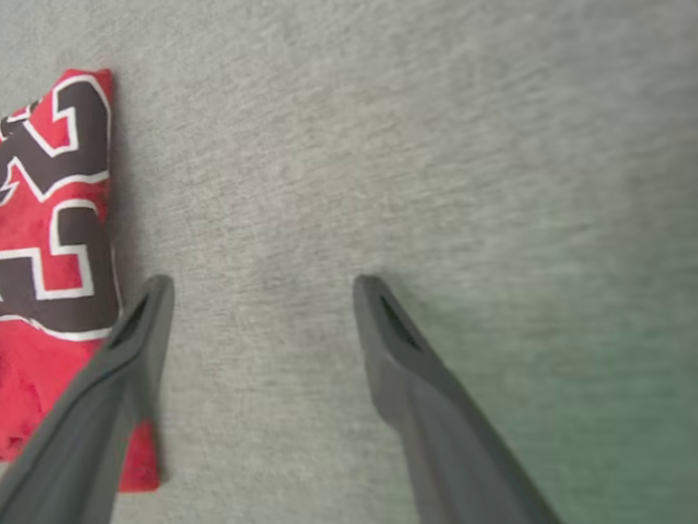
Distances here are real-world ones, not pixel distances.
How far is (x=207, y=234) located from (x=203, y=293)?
0.018 meters

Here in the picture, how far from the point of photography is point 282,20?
119mm

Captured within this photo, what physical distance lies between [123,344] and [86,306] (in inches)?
2.25

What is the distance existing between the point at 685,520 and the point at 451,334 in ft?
0.165

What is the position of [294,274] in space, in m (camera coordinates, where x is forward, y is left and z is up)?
(0.117, 0.014, -0.003)

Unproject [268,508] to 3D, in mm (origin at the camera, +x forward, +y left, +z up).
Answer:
(125, 22, -70)

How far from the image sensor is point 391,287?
10.7 centimetres

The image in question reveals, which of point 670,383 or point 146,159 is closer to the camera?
point 670,383

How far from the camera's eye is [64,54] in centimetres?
16.6

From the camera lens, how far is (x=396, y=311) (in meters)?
0.095

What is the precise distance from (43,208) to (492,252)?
127 mm

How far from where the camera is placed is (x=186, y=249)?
13.2 centimetres

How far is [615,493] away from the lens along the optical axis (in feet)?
0.305

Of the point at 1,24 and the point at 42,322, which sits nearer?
the point at 42,322

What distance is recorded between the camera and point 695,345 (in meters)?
0.088

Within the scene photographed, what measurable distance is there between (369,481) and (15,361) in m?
0.133

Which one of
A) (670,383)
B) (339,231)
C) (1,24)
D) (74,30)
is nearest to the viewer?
(670,383)

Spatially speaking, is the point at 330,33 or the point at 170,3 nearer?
the point at 330,33

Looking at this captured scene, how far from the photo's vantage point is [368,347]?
0.301ft

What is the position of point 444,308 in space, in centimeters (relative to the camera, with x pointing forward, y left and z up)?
(10.3, -2.0, -1.0)

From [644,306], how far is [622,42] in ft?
0.156

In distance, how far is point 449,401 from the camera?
0.076 meters

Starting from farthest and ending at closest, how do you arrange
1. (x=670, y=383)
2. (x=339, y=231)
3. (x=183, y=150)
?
(x=183, y=150), (x=339, y=231), (x=670, y=383)
